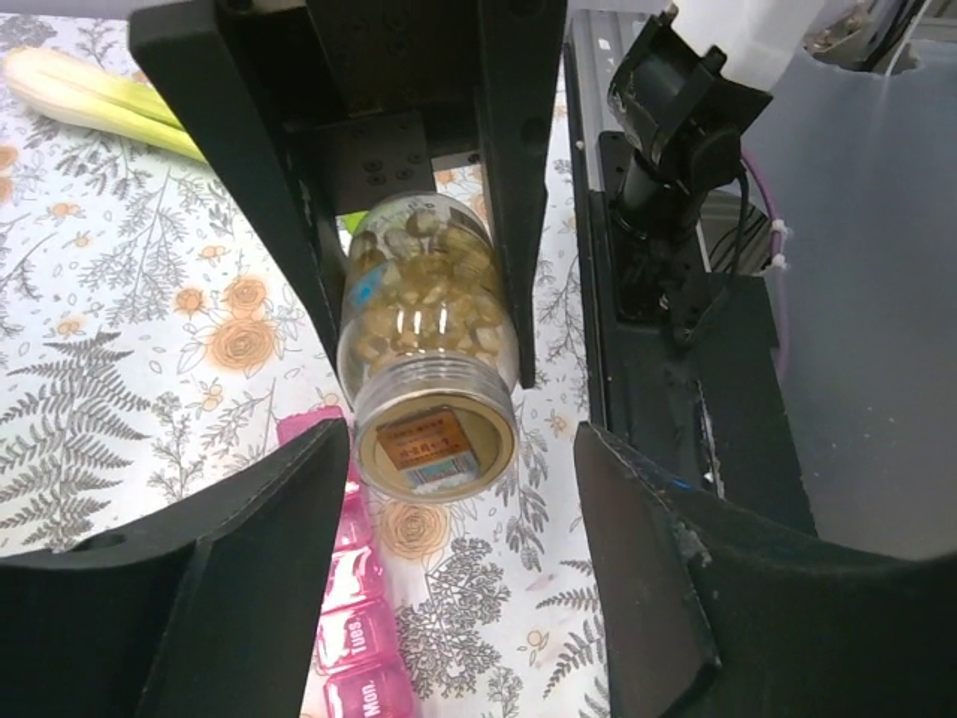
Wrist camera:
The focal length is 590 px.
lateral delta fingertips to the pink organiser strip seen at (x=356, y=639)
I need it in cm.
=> left 5.3 centimetres
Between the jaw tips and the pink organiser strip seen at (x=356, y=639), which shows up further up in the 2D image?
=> the jaw tips
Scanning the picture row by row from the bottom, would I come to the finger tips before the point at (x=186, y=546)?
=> no
